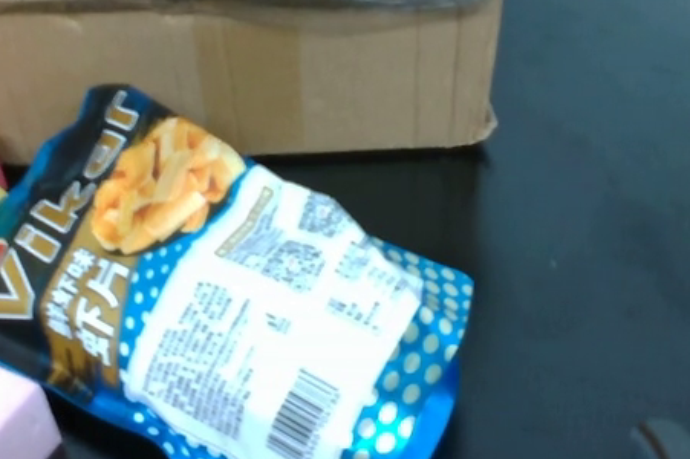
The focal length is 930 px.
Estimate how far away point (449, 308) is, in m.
0.322
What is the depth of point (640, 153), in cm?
51.6
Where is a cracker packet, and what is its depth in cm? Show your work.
Pixel: (182, 291)
Endpoints: (138, 434), (299, 186)
Span in pixels = √((299 − 138)² + (434 − 186)²) = 296 px
True span ≈ 11.3 cm
Depth = focal length × true span ÷ span in pixels = 930 × 11.3 ÷ 296 = 35.5 cm
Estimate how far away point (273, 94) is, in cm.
49.6
